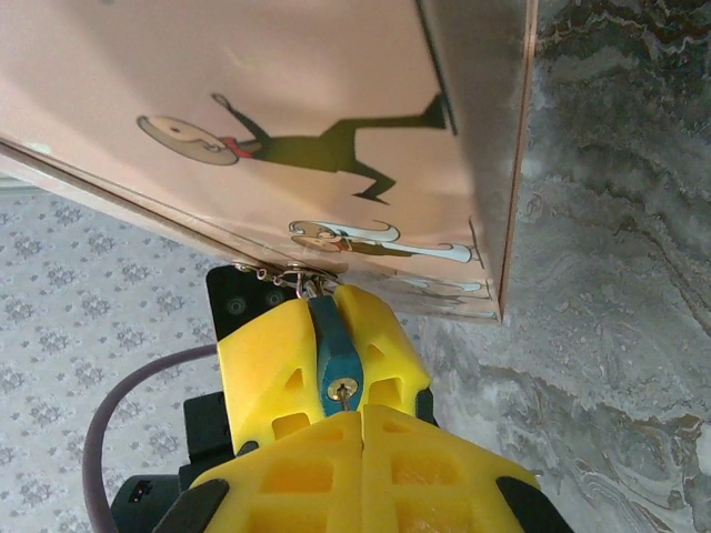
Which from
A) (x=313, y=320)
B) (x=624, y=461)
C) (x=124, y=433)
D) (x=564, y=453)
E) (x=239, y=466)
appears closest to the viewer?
(x=239, y=466)

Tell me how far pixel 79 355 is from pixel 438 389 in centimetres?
59.2

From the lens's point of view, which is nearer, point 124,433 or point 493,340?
point 493,340

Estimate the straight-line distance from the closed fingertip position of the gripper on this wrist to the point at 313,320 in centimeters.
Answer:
3.1

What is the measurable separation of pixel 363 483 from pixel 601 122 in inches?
7.91

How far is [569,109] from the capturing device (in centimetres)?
22.4

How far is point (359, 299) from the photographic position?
0.394 ft

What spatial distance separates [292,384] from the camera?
0.108 meters

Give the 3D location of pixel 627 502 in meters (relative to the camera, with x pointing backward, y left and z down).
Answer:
(-0.195, -0.122, 0.108)

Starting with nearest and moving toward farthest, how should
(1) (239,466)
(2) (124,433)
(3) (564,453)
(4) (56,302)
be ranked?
(1) (239,466) → (3) (564,453) → (2) (124,433) → (4) (56,302)

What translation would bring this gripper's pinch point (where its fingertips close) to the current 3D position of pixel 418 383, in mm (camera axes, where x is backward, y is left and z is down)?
(-29, -16, -2)

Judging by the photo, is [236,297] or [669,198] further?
[236,297]

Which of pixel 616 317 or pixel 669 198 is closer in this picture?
pixel 669 198

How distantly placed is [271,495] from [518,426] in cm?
29.7

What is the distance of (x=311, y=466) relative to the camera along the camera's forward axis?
72 mm

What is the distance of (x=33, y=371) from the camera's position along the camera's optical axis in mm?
712

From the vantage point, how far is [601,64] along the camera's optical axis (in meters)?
0.195

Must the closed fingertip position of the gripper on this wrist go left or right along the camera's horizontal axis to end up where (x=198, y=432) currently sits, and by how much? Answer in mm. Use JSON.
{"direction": "left", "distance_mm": 61}

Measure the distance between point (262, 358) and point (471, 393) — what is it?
358 millimetres

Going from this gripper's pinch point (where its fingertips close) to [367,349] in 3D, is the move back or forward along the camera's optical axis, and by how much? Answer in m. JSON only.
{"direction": "forward", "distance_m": 0.020}

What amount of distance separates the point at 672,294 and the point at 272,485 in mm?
163

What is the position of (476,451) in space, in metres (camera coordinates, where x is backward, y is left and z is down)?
(-0.071, -0.020, 0.031)

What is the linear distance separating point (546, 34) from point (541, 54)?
0.011 metres

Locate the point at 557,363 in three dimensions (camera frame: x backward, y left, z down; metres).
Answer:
(-0.252, -0.117, 0.057)

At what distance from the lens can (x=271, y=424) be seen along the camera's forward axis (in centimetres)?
11.0

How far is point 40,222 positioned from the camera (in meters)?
0.778

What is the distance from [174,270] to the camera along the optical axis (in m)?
0.765
